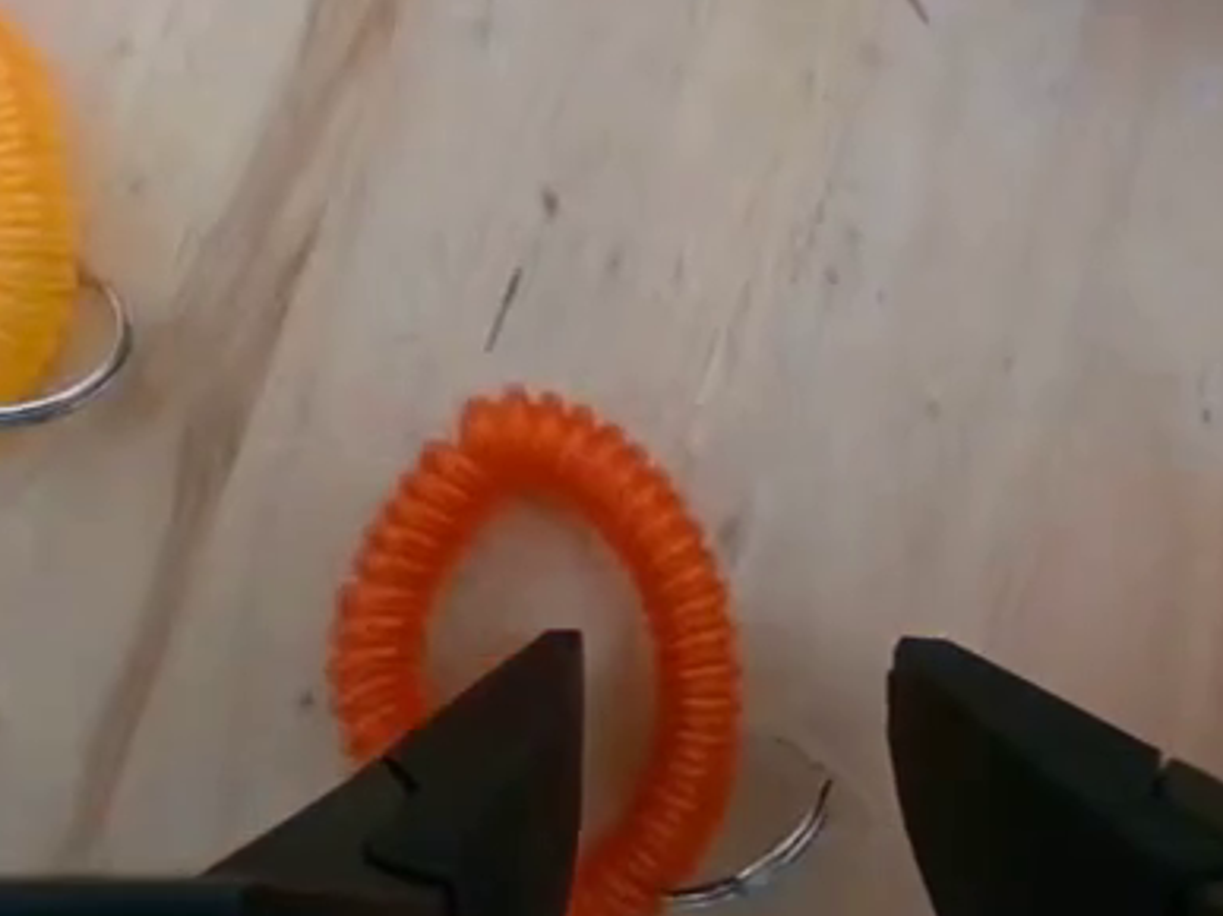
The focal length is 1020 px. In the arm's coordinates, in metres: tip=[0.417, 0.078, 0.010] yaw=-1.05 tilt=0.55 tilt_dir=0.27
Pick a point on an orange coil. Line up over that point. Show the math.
Orange coil: at (696, 655)
Going straight down, the gripper lands at: (733, 667)
Offset right in the picture: about -0.005 m
Offset up in the picture: about 0.001 m
Picture right, in the arm's axes = (cos(yaw), sin(yaw)) = (cos(-1.05), sin(-1.05)) = (0.498, -0.867)
Picture up, in the arm's axes = (-sin(yaw), cos(yaw)) = (0.867, 0.498)
Move = offset right * picture right + offset up * picture up = -0.005 * (0.498, -0.867) + 0.001 * (0.867, 0.498) = (-0.002, 0.005) m
Target = tip + move = (0.417, 0.078) + (-0.002, 0.005) = (0.415, 0.083) m
Length of the move = sqrt((-0.002)^2 + 0.005^2) = 0.005 m
Lined up before the move (within 0.02 m)? 0.005 < 0.02, so yes
